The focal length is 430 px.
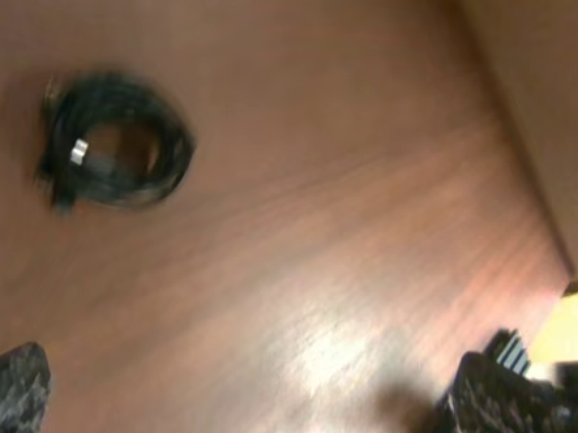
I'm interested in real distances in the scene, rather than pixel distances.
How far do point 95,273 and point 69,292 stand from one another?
2.4cm

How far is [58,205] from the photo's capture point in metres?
0.32

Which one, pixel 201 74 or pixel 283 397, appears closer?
pixel 283 397

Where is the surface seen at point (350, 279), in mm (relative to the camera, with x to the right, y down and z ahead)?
(71, 74, 503)

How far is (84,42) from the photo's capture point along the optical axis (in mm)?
367

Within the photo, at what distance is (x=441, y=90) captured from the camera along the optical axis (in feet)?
2.45

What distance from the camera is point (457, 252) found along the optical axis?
0.66 metres

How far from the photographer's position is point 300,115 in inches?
20.32

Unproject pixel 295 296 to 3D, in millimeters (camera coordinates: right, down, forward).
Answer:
(6, 85, 447)

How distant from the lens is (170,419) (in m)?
0.34

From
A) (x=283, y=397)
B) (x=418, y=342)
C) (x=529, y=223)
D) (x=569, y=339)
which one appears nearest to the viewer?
(x=283, y=397)

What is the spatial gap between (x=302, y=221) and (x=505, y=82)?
663 mm

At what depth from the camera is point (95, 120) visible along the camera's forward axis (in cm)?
34.2

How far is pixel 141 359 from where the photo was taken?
0.33 metres

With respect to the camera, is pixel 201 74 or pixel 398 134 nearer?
pixel 201 74

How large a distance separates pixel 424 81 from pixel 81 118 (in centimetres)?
57.3

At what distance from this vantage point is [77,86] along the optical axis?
12.96 inches

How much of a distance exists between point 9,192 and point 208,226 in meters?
0.17

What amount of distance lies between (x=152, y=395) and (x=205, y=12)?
1.288 ft

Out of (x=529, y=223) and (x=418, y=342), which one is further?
(x=529, y=223)

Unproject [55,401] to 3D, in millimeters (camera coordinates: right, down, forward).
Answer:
(-168, 133, 290)

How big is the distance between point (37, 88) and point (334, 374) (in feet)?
1.29

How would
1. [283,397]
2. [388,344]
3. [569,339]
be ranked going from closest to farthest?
[283,397] < [388,344] < [569,339]
